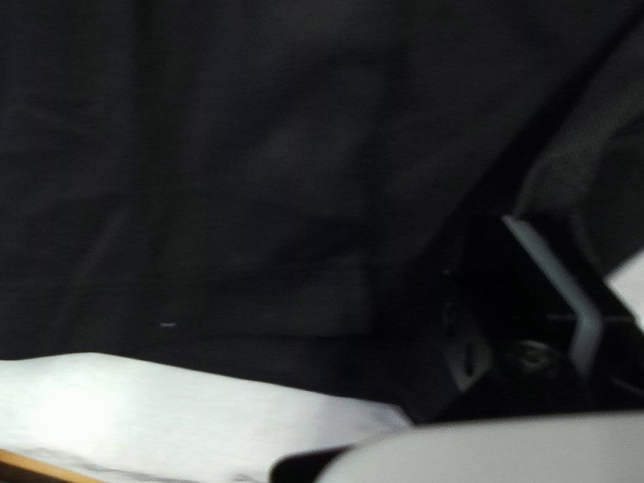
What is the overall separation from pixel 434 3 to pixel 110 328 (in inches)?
5.14

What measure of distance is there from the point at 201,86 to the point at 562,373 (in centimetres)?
12.2

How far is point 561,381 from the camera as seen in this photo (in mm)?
115

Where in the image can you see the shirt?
[157, 149]

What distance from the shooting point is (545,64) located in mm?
215

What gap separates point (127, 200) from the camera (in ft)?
0.676

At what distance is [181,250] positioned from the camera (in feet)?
0.716

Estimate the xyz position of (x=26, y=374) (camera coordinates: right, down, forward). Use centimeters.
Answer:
(-10.0, 4.5, 23.9)

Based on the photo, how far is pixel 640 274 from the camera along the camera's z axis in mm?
265

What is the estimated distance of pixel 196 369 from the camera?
0.244m

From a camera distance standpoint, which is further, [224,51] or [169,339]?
[169,339]

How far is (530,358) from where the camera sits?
0.120 m

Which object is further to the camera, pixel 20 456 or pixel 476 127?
pixel 20 456

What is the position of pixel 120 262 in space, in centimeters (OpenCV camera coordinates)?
(-6.0, 0.6, 21.3)

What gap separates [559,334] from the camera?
0.125m

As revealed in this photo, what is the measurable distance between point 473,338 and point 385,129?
0.310 feet

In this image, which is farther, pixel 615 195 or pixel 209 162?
pixel 615 195

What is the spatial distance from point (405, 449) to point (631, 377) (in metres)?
0.058
